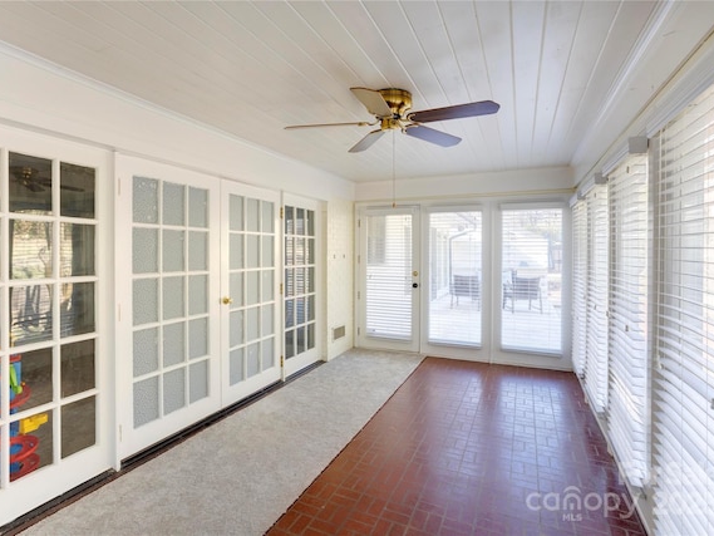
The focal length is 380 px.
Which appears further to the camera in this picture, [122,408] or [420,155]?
[420,155]

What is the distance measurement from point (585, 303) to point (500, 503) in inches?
89.3

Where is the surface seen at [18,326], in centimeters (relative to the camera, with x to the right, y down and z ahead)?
(-189, 33, 206)

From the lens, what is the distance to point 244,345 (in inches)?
148

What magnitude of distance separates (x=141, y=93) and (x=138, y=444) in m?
2.45

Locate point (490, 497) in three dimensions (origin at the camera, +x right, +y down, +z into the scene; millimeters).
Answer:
(809, 1402, 2339)

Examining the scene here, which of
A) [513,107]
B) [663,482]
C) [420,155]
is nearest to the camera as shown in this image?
[663,482]

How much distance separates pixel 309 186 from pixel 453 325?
270cm

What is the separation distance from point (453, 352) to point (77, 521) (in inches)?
171

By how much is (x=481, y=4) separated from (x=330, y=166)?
10.1ft

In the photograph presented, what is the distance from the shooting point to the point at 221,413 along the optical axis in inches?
135

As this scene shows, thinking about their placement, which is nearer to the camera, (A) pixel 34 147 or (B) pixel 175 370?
(A) pixel 34 147

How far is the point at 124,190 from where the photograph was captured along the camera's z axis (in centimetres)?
258

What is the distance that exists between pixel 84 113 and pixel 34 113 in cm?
28

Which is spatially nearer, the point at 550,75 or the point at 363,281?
the point at 550,75

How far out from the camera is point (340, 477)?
2.51 meters

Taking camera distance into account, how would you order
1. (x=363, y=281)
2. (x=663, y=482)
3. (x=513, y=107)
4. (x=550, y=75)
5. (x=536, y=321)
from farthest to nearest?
(x=363, y=281)
(x=536, y=321)
(x=513, y=107)
(x=550, y=75)
(x=663, y=482)

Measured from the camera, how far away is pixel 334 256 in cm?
520

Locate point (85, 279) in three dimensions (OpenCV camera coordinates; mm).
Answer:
(-1745, 73, 2390)

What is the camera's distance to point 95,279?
8.02ft

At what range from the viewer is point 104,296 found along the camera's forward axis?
8.17 ft

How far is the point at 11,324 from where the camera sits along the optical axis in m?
2.02

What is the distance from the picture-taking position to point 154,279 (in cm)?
285
